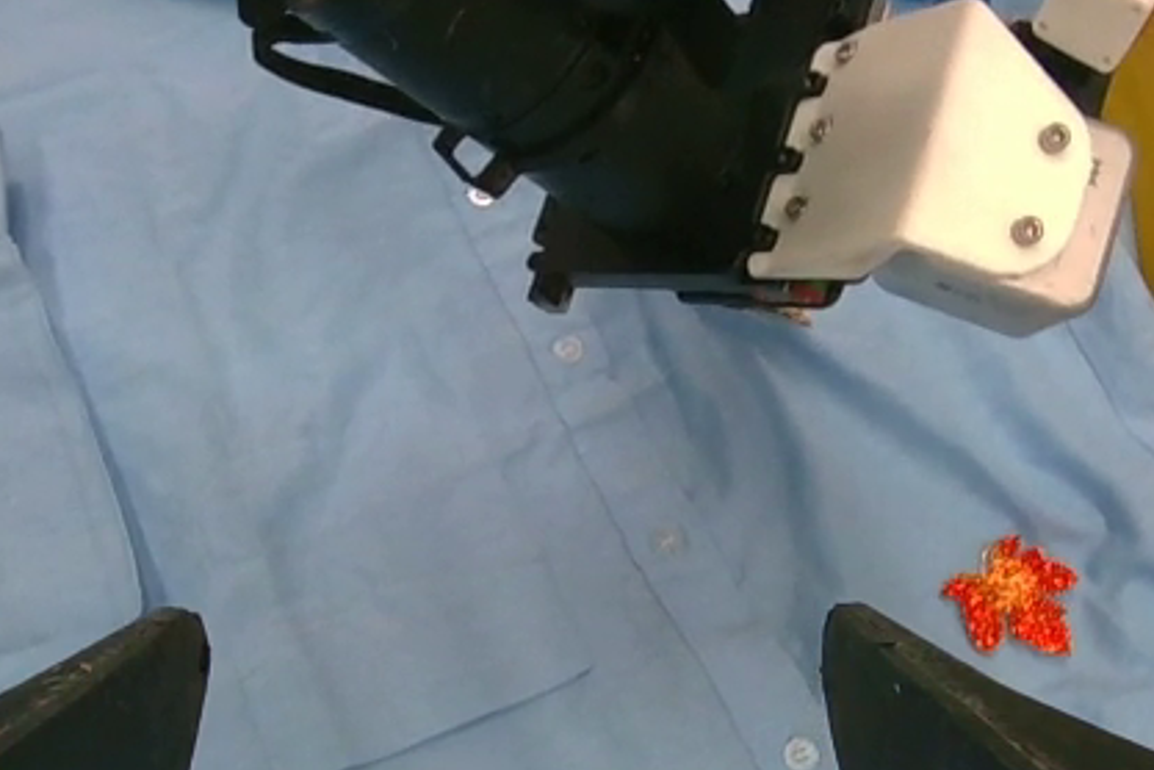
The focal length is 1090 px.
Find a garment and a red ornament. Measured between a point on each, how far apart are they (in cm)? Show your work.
Garment: pixel (153, 325), depth: about 43.2 cm
Red ornament: pixel (1017, 588), depth: about 39.2 cm
Gap in the image plane: about 34.2 cm
Depth gap = 43.2 - 39.2 = 4.0 cm
Distance = sqrt(gap in the image plane^2 + depth gap^2) = sqrt(34.2^2 + 4.0^2) = 34.4 cm
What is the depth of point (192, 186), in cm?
46.0
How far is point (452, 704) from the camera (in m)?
0.38
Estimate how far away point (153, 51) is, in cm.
49.0
